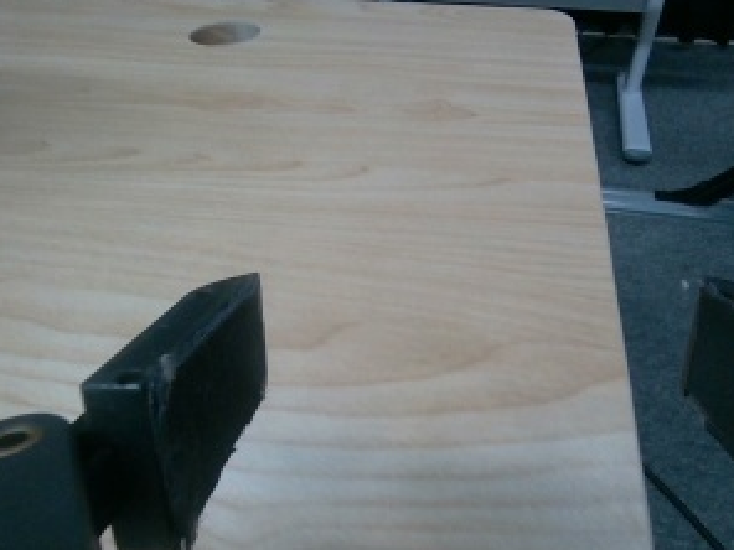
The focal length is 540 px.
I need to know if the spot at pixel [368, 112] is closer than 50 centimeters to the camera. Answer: Yep
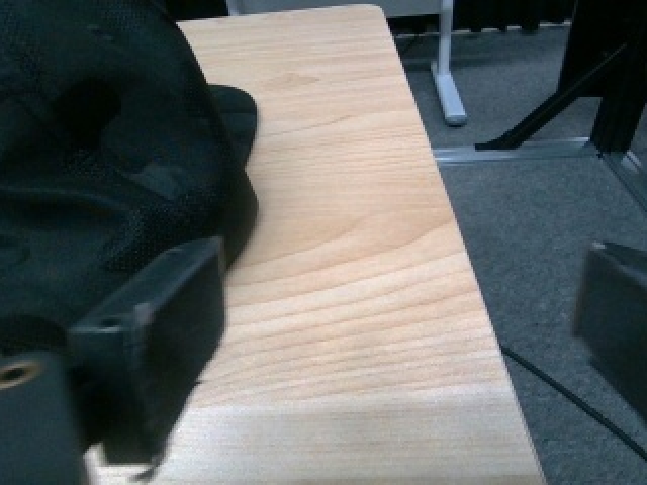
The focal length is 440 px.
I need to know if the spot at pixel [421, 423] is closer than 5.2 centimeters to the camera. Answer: Nope
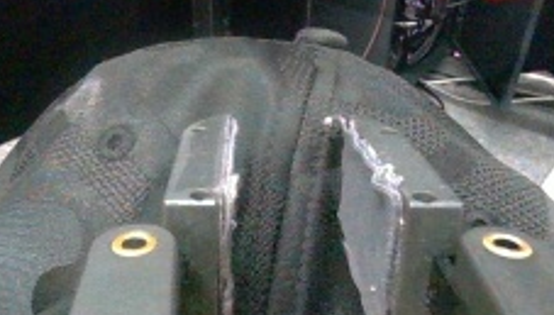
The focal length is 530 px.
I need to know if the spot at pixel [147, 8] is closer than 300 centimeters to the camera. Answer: Yep
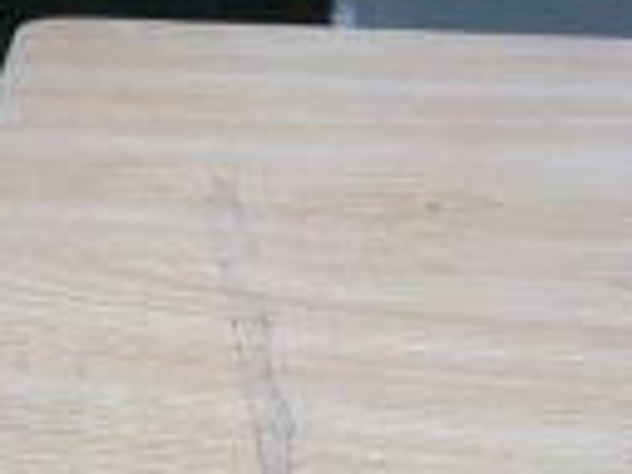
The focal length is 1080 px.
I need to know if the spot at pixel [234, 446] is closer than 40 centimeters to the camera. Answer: Yep
